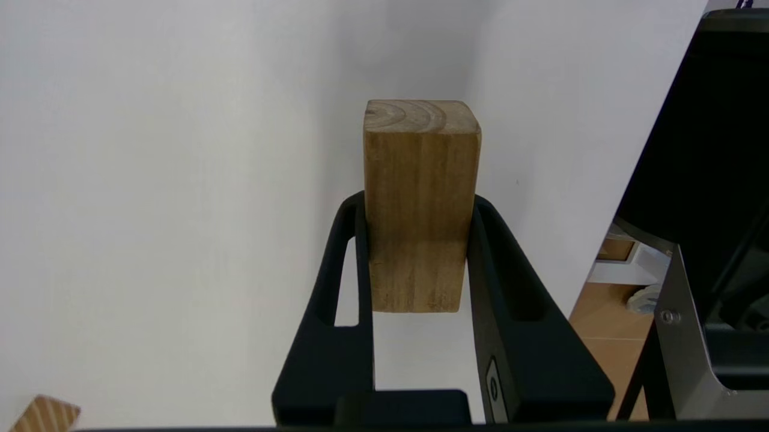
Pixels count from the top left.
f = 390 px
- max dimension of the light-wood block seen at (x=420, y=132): 6.2 cm
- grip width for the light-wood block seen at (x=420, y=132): 2.8 cm
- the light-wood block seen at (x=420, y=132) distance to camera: 9.2 cm
